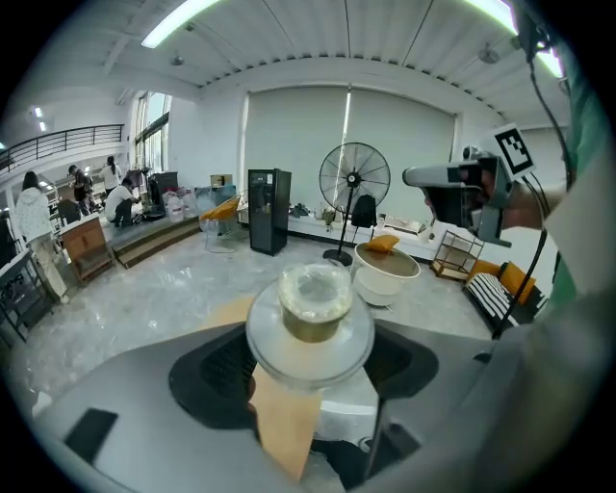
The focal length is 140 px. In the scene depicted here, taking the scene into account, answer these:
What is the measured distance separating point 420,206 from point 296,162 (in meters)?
2.23

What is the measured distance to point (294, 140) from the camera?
6.937ft

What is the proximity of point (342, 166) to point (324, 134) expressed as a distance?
98.9 centimetres

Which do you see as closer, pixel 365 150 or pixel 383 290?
pixel 383 290

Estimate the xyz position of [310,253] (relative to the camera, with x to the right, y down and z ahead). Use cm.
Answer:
(2.7, 10.4, 212.9)

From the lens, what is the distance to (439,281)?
1747 millimetres

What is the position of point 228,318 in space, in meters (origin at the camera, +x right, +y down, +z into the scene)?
(-0.351, 0.315, 0.555)

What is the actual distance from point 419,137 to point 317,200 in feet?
6.64

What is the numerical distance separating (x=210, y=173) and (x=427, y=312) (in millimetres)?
4180

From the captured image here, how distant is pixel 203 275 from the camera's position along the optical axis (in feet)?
4.61

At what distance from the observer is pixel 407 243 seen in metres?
2.17

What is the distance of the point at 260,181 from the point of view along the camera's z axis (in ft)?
5.12

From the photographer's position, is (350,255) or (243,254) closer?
(243,254)

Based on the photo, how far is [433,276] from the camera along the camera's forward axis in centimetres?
185.1

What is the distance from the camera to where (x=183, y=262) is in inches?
60.79

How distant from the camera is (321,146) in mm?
2077

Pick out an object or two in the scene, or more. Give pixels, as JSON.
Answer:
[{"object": "container", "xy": [313, 317]}]

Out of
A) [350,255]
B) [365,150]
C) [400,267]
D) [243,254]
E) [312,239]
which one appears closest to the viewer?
[400,267]
